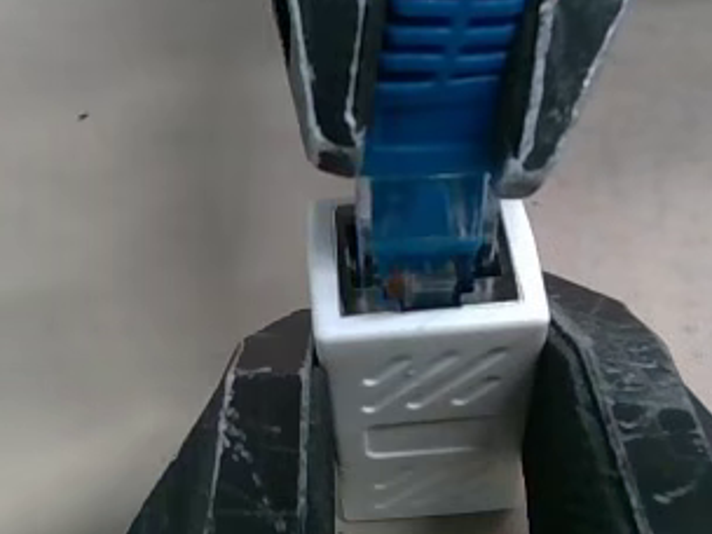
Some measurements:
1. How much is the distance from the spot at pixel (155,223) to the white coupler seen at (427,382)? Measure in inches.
Roughly 2.1 inches
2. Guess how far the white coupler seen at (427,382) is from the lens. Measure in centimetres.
Roughly 8.4 centimetres
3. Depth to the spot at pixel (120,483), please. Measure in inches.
Roughly 4.0 inches
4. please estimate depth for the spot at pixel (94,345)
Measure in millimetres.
Roughly 112 millimetres
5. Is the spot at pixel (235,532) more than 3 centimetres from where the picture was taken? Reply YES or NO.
YES
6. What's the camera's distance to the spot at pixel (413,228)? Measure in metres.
Roughly 0.078 metres
